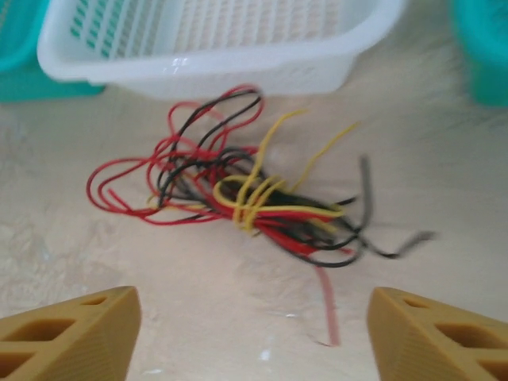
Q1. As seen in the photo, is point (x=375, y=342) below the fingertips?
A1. yes

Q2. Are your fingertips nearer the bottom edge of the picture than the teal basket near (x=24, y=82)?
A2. yes

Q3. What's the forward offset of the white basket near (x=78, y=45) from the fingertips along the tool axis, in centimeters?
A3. roughly 21.6 centimetres

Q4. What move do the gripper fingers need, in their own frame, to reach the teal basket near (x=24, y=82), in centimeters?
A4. left 23.3 centimetres / up 2.7 centimetres / forward 25.4 centimetres

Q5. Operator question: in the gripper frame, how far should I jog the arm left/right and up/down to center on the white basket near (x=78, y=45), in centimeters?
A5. left 15.0 centimetres / up 6.3 centimetres

